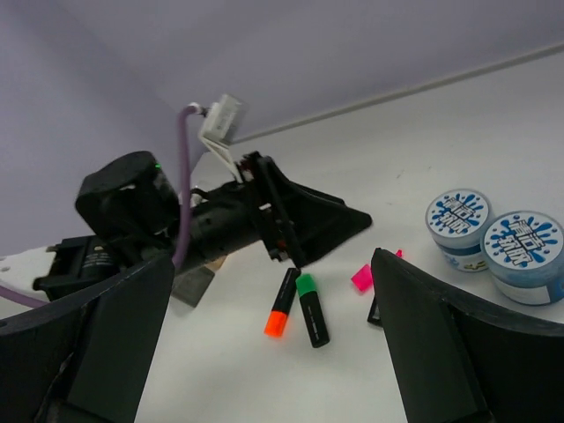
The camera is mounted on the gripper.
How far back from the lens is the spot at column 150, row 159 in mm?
Looks like 284 mm.
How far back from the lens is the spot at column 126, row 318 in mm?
Looks like 106 mm.
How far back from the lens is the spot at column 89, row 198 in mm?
Looks like 269 mm.
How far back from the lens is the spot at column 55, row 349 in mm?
Looks like 73 mm.
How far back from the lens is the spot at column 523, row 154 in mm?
Looks like 423 mm.
